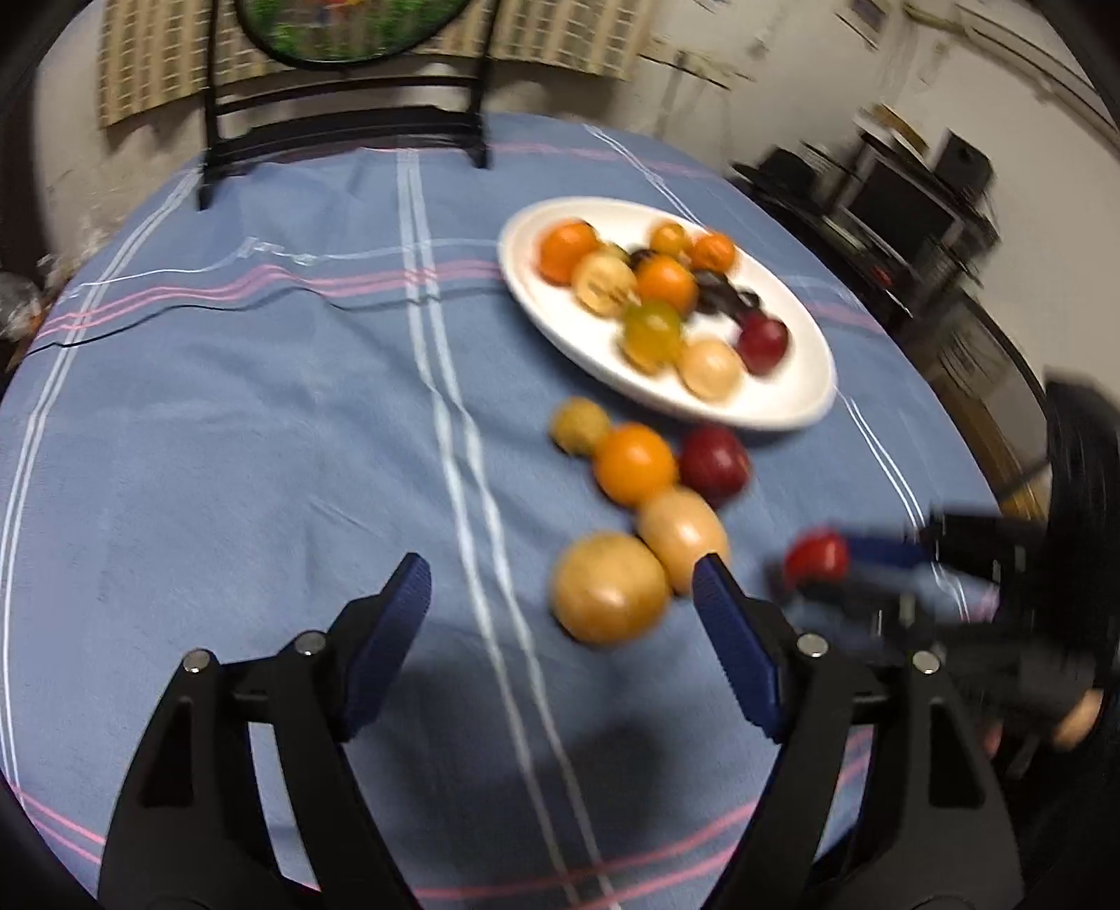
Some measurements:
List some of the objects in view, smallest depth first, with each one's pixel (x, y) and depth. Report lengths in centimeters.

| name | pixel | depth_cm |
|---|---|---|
| yellow-brown round fruit | [607, 588] | 14.4 |
| dark red fruit | [824, 555] | 15.0 |
| yellow-brown round fruit | [677, 524] | 16.1 |
| orange fruit | [633, 464] | 18.4 |
| dark red fruit | [713, 463] | 19.0 |
| yellow-brown round fruit | [578, 425] | 19.8 |
| yellow-brown round fruit | [651, 339] | 22.9 |
| beige egg | [708, 367] | 23.2 |
| orange fruit | [661, 277] | 24.4 |
| beige egg | [603, 283] | 25.2 |
| orange fruit | [563, 246] | 25.5 |
| dark red fruit | [763, 341] | 25.8 |
| white plate | [801, 390] | 26.8 |
| orange fruit | [714, 251] | 31.3 |
| orange fruit | [670, 238] | 31.7 |
| black stand | [427, 125] | 40.6 |

